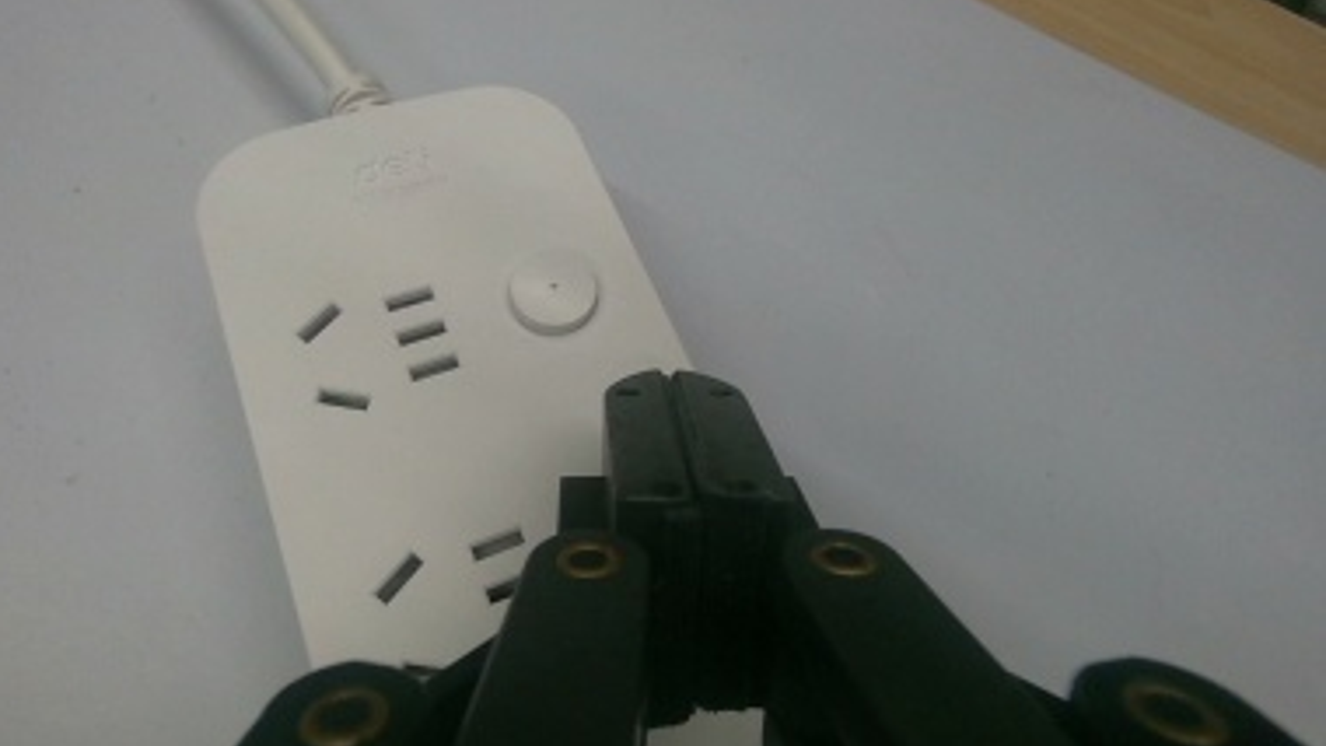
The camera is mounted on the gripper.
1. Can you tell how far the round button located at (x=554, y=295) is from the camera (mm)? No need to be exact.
Around 120 mm.
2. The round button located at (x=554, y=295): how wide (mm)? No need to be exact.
Around 14 mm.
